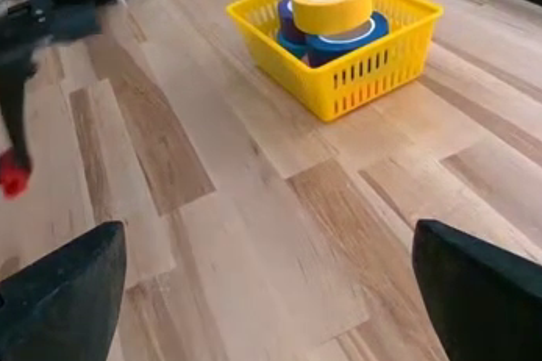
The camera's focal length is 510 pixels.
(1) What lateral offset separates the yellow basket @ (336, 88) from the gripper's fingertips? (in millimeters) Count right as positive.
Solution: +65
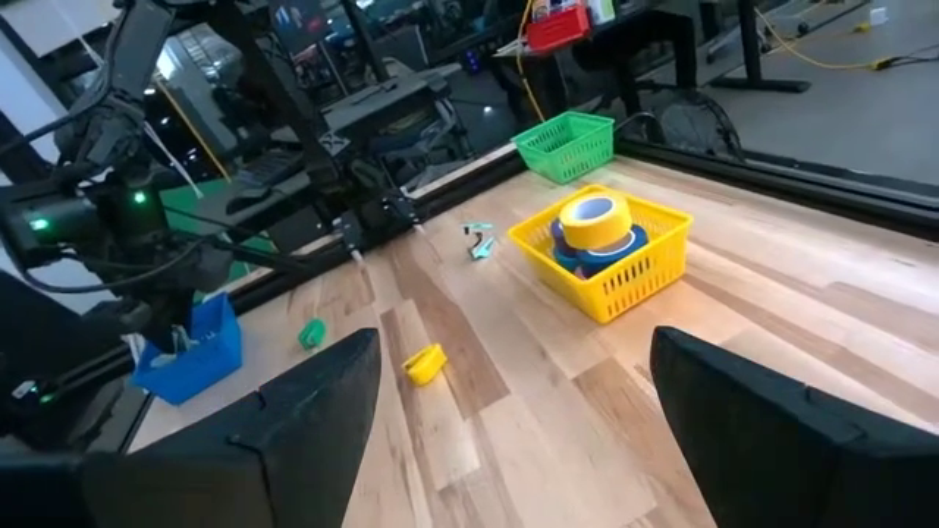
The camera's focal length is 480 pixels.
(2) What lateral offset separates the yellow basket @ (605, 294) from the gripper's fingertips? (in millimeters) Positive means right.
Solution: +92
